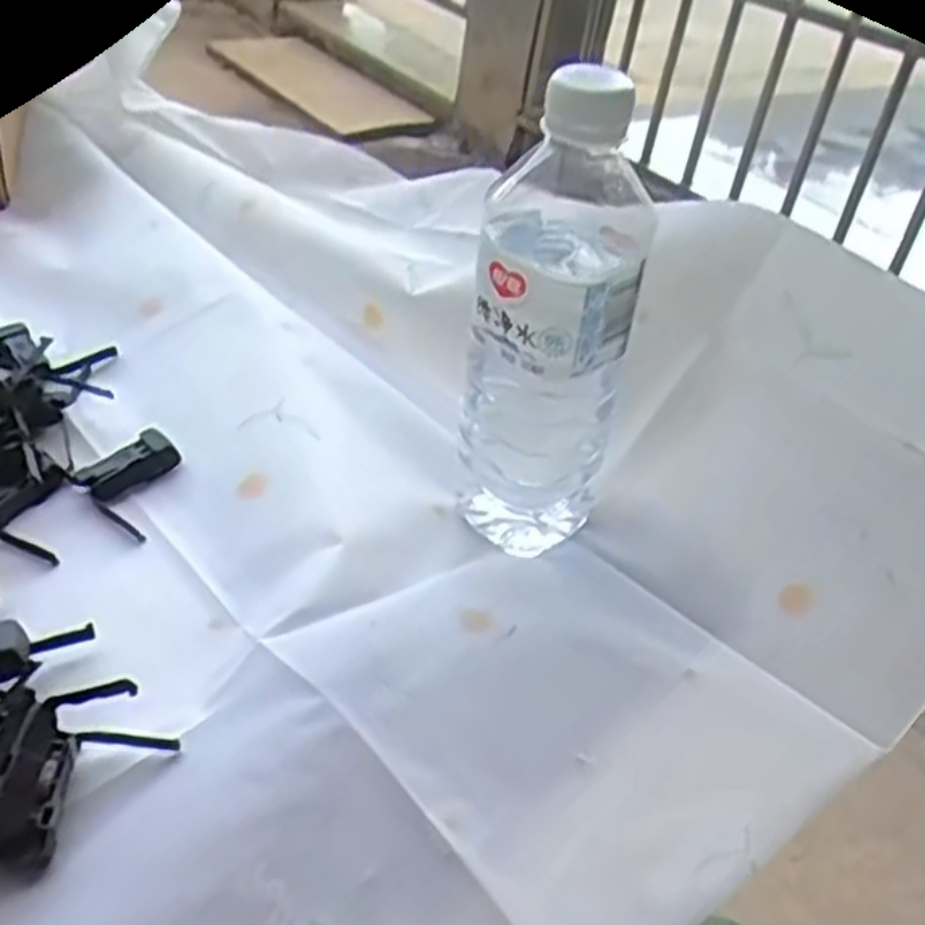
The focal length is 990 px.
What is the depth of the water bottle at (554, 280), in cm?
41.9
